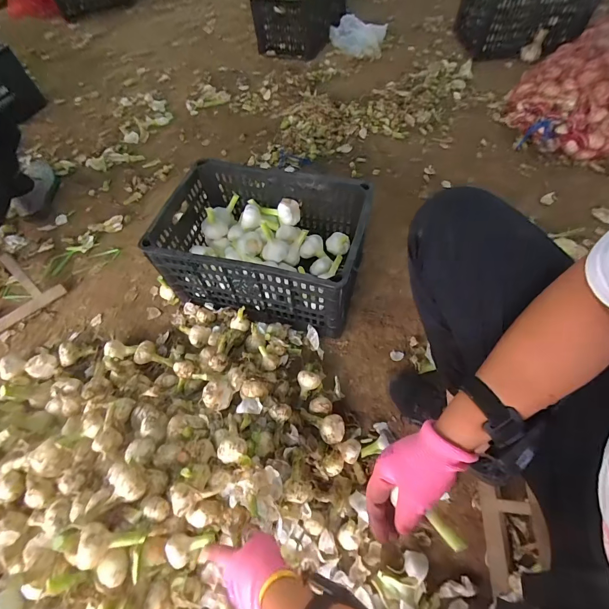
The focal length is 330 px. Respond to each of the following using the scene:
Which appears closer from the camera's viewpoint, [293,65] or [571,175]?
[571,175]

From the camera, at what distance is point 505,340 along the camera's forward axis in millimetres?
348

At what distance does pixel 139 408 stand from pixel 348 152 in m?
1.060

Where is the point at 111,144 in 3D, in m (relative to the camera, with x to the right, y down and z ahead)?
(-0.782, -0.650, 1.320)

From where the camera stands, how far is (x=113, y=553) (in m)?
0.457

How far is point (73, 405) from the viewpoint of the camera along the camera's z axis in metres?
0.676

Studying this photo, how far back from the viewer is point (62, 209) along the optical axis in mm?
1124

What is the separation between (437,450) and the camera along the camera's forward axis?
1.104ft

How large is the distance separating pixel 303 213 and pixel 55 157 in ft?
3.589

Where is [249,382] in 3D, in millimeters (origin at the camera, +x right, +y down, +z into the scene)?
(-110, 156, 647)

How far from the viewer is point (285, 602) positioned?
0.342 m

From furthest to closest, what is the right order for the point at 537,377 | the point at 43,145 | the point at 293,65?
the point at 293,65
the point at 43,145
the point at 537,377

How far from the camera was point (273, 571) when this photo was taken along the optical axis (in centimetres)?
37.1

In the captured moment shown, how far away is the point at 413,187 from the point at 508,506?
2.909 ft

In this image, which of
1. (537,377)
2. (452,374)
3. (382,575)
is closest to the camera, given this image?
(537,377)

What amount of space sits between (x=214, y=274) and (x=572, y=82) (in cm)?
113.5

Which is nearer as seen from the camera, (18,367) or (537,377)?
(537,377)

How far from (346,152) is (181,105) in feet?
2.760

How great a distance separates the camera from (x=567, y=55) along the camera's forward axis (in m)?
0.987

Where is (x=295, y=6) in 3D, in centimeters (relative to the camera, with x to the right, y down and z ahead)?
(-4.1, -130.7, 142.8)

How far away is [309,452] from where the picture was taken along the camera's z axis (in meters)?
0.613

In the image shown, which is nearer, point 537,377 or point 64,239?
point 537,377

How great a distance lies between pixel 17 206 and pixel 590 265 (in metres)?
1.455
